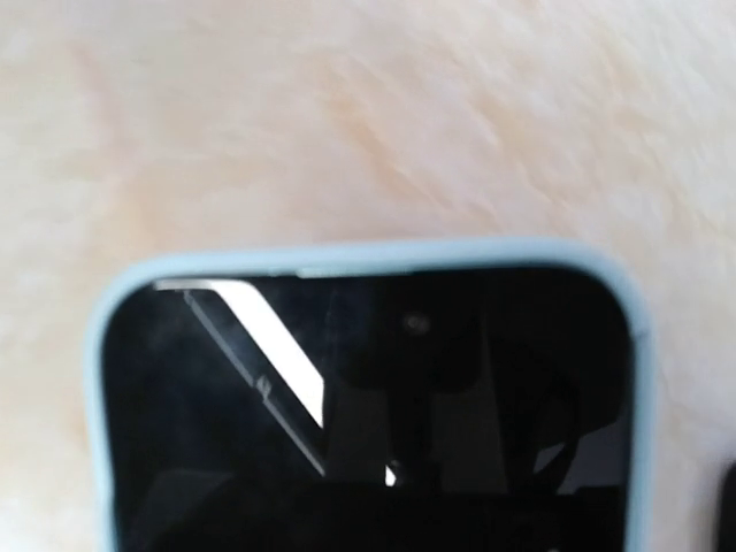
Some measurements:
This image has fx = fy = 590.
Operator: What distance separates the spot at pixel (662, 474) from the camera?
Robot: about 17.7 centimetres
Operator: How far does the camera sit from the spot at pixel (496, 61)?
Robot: about 22.8 centimetres
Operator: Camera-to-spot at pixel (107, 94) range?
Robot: about 19.9 centimetres
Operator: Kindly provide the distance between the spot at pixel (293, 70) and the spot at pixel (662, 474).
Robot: about 19.4 centimetres
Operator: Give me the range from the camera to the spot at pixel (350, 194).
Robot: about 19.7 centimetres
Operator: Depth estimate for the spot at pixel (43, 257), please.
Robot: about 17.5 centimetres
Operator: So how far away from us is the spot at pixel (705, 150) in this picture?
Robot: about 22.9 centimetres
